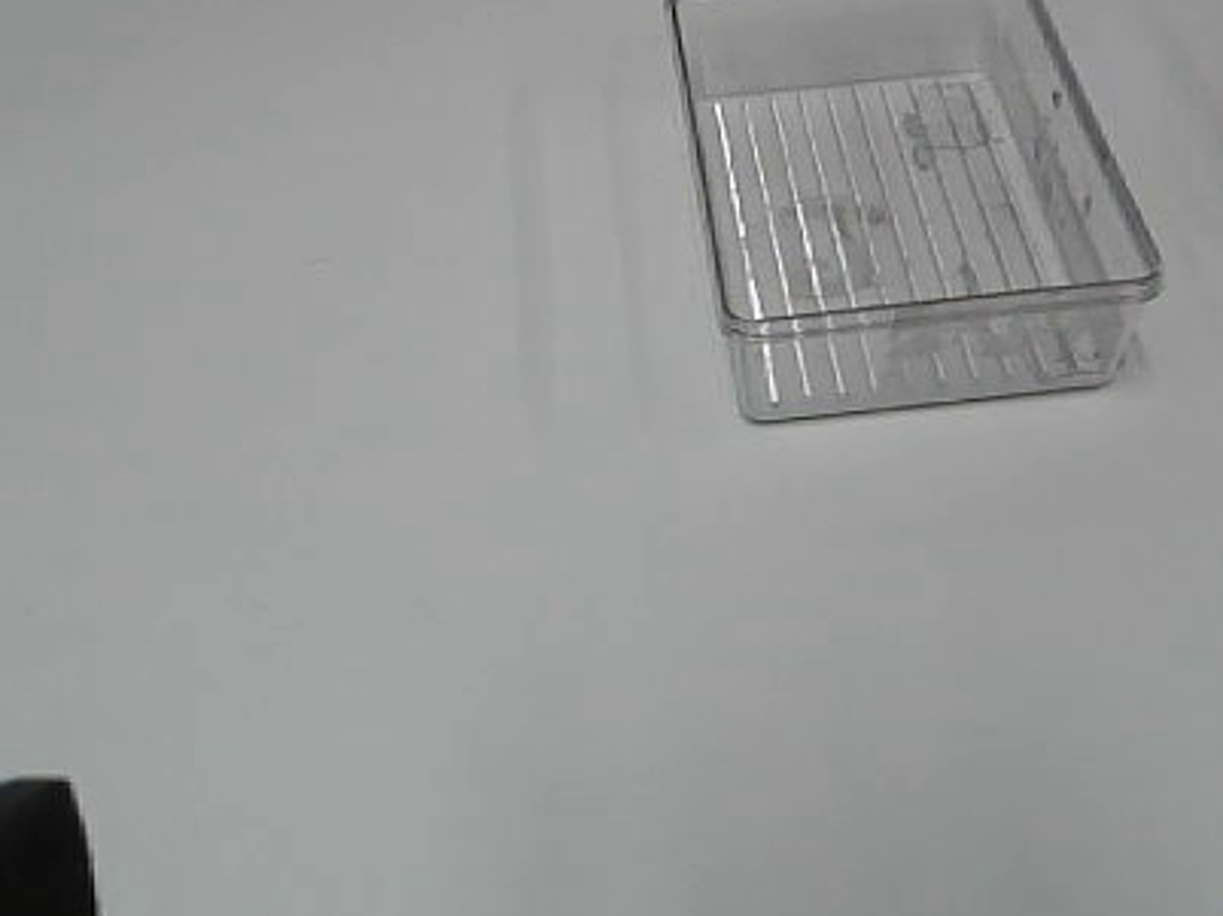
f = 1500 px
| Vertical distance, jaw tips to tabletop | 24.3 centimetres |
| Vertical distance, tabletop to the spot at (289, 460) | 0.0 centimetres |
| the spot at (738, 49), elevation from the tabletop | 1.7 centimetres |
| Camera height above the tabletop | 35.6 centimetres |
